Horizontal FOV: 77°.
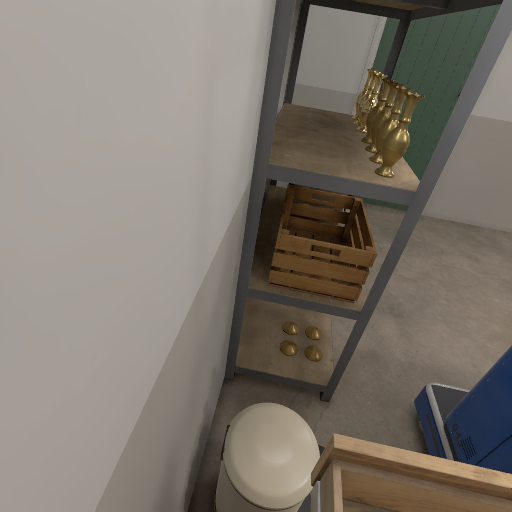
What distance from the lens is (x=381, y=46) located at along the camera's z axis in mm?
2389

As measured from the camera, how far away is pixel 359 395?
139.2cm

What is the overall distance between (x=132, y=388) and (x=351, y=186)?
710mm

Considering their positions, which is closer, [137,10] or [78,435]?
[137,10]

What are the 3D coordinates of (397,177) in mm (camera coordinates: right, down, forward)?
(382, -212, 870)

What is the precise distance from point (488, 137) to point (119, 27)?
3.25m

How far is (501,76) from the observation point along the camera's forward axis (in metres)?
2.38

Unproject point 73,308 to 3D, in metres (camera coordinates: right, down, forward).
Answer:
(-0.095, 0.027, 0.168)

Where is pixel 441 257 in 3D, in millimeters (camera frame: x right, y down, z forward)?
(1414, 11, 2456)

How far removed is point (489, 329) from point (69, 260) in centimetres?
226.8

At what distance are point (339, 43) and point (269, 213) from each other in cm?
175.2

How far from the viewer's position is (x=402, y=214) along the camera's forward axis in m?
3.00

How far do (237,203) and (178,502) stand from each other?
0.69m

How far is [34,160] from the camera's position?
0.401 feet

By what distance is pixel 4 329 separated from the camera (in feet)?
0.41

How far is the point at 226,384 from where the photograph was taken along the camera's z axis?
4.418 ft

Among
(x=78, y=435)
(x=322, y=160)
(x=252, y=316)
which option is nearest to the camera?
(x=78, y=435)

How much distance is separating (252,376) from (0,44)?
4.669ft

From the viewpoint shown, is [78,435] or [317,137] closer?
[78,435]

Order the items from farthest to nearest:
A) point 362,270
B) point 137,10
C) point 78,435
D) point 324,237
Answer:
point 324,237 → point 362,270 → point 78,435 → point 137,10

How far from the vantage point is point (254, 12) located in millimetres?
466

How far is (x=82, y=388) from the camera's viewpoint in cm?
19.4

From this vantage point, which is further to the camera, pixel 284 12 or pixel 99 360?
pixel 284 12
